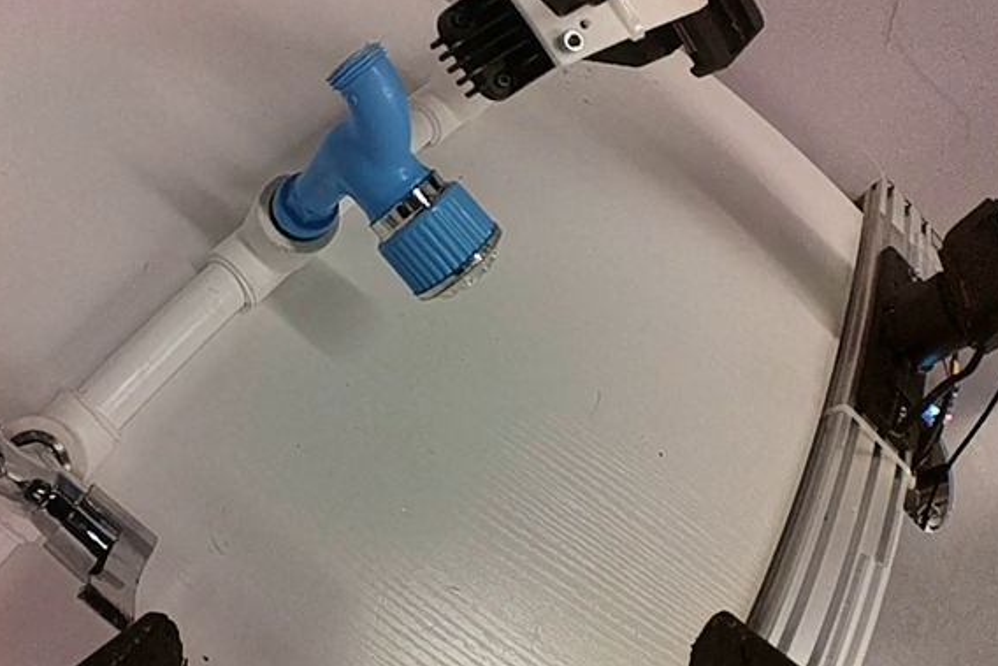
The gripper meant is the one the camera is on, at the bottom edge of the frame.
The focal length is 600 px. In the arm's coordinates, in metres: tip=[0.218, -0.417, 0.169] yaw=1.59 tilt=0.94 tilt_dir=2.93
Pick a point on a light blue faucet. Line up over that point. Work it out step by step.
Light blue faucet: pixel (436, 234)
Spot straight below the gripper: (335, 631)
Gap right in the picture ≈ 0.012 m
Gap up in the picture ≈ 0.123 m
Picture right, in the arm's axes = (cos(yaw), sin(yaw)) = (cos(1.59), sin(1.59)) = (-0.019, 1.000)
Picture up, in the arm's axes = (-sin(yaw), cos(yaw)) = (-1.000, -0.019)
Move = gap right × picture right + gap up × picture up = 0.012 × (-0.019, 1.000) + 0.123 × (-1.000, -0.019) = (-0.123, 0.010) m
Goal = tip + move = (0.218, -0.417) + (-0.123, 0.010) = (0.095, -0.407) m
Distance to move = √((-0.123)² + 0.010²) = 0.123 m
Lined up to begin with (within 0.02 m)? 0.123 ≥ 0.02, so no
